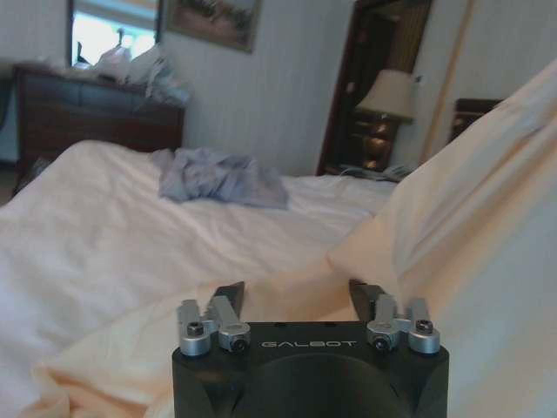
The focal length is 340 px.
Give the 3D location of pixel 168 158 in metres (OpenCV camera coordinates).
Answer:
(-0.427, -0.207, 1.297)

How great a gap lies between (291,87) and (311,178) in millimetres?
2015

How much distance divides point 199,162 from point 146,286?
0.677 meters

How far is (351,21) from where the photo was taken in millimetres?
3399

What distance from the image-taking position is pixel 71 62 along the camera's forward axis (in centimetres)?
271.7

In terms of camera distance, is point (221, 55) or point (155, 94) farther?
point (221, 55)

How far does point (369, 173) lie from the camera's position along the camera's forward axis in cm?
237.6

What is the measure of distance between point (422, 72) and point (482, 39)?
0.464m

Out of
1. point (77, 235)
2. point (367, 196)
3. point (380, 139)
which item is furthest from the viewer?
point (380, 139)

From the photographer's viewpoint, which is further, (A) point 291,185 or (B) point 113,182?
(A) point 291,185

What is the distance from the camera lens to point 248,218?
895 millimetres

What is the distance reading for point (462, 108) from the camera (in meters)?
2.087

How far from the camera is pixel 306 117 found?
361.3 centimetres

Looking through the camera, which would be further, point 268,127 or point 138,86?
point 268,127

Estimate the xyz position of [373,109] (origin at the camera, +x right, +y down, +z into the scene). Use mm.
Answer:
(644, -724, 2375)

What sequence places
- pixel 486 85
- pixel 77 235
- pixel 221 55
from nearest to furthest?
pixel 77 235 < pixel 486 85 < pixel 221 55

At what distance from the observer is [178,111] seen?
273.6 centimetres

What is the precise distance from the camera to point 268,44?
3.254m

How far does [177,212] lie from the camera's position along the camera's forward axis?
32.33 inches

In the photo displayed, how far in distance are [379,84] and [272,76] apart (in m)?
1.297

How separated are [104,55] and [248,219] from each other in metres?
2.466

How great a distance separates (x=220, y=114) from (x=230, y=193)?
249.3cm

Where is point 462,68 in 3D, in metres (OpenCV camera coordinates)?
(1.159, -0.928, 2.173)
